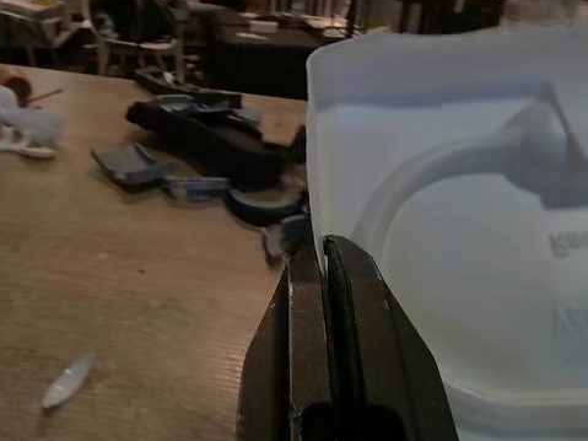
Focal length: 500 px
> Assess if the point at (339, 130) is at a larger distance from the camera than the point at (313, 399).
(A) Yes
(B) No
(A)
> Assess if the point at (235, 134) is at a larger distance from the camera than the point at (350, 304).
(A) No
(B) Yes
(B)
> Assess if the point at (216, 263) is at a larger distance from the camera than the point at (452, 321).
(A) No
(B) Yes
(B)
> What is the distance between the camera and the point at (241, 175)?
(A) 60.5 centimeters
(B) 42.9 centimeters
(B)
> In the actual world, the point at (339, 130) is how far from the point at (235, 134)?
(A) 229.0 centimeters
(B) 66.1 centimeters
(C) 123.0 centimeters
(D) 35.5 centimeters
(D)
